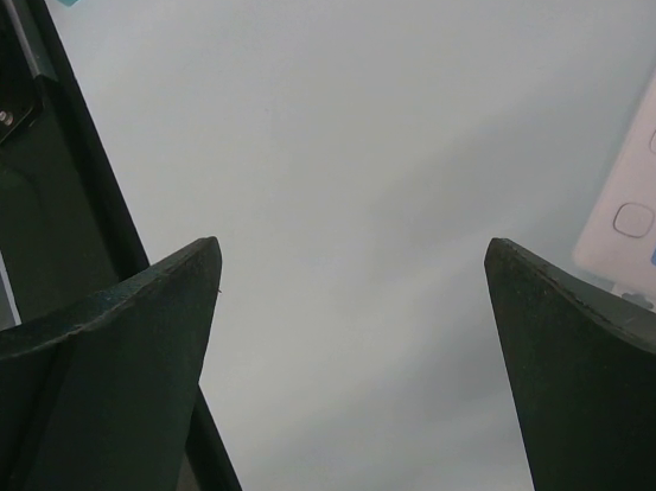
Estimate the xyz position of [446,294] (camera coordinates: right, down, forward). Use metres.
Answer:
(0.076, 0.032, 0.295)

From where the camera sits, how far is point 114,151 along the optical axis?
0.454m

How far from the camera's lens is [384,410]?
29.8 cm

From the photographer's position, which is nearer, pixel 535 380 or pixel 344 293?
pixel 535 380

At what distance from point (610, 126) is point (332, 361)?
0.759ft

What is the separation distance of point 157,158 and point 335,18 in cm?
19.8

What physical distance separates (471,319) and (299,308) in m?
0.122

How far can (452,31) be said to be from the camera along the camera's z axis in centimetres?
32.7

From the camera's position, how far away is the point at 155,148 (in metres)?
0.430

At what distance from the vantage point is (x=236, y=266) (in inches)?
14.48

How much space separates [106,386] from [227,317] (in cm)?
27.3

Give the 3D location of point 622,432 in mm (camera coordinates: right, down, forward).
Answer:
(49, 31, 74)

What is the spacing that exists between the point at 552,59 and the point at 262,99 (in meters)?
0.221

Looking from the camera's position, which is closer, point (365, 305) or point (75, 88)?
point (365, 305)

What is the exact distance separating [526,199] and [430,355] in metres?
0.115

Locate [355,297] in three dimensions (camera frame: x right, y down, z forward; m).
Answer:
(0.019, 0.036, 0.321)

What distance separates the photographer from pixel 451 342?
0.945 feet

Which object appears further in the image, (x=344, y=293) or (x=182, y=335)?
(x=344, y=293)

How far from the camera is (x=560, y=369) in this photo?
0.095 m

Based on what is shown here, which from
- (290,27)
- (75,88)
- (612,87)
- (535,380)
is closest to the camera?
(535,380)

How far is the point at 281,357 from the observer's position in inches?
13.27

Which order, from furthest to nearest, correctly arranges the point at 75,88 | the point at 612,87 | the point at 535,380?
the point at 75,88 → the point at 612,87 → the point at 535,380

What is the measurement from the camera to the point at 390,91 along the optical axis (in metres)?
0.338
